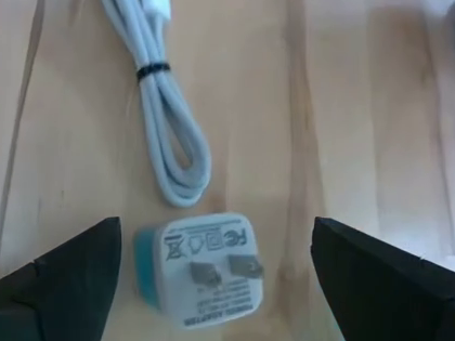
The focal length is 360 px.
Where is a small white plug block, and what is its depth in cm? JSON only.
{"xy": [200, 266], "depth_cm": 10.9}
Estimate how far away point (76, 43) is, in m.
0.145
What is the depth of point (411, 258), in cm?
7.9
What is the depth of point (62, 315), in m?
0.065
